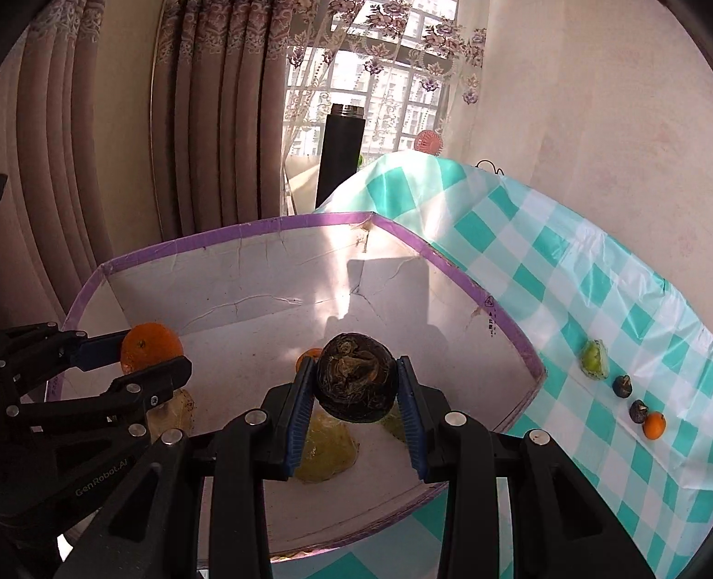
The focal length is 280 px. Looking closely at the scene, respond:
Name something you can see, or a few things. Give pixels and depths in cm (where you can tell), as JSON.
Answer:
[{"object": "teal-checked tablecloth", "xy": [559, 276], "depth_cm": 38.9}, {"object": "dark brown round fruit", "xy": [355, 378], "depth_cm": 10.5}, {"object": "green wrapped fruit", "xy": [594, 358], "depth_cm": 28.3}, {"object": "small orange", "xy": [654, 425]}]

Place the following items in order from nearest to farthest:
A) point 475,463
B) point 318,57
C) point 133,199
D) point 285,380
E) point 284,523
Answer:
1. point 475,463
2. point 284,523
3. point 285,380
4. point 133,199
5. point 318,57

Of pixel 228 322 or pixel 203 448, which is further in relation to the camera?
pixel 228 322

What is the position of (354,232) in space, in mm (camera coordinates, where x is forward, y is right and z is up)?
(310, -2, 63)

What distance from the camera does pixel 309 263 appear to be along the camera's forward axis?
0.31m

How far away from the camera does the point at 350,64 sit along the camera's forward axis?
778mm

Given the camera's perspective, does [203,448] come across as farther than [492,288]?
No

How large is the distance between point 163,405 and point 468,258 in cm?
38.2

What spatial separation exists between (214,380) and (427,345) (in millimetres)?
220

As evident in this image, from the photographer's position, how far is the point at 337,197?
30.5 centimetres

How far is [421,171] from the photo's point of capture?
0.33 metres

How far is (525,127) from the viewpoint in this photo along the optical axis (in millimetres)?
687

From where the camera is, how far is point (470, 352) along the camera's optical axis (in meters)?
0.23

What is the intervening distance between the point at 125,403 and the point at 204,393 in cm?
17.5

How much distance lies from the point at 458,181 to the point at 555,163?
26.44 inches

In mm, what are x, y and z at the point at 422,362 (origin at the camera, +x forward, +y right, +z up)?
(287, 70, -77)

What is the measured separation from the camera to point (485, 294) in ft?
0.70

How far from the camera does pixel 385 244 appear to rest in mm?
306
